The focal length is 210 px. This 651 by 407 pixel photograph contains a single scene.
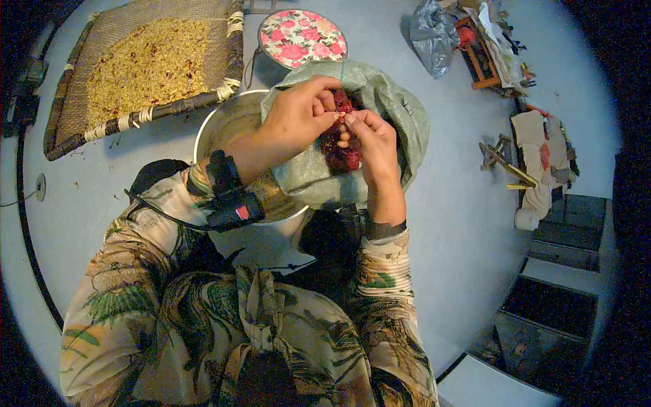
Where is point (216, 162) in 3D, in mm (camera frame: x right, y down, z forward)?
(-115, -46, 230)

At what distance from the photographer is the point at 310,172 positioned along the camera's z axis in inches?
17.54

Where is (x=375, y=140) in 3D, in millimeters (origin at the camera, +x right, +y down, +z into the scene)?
(89, -85, 273)

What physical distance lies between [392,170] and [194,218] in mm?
270

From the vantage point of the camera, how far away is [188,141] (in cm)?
35.9

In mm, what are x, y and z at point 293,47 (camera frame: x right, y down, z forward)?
(-54, -444, 481)

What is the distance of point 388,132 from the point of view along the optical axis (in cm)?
27.5

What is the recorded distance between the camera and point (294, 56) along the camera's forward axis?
485mm

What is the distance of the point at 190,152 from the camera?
36.2cm

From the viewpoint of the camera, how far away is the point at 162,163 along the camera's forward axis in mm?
298

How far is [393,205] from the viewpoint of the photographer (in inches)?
11.54

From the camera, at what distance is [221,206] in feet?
0.765

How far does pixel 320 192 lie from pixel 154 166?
0.323 metres

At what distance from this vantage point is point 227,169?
23.3 centimetres

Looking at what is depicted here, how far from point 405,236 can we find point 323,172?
230 mm
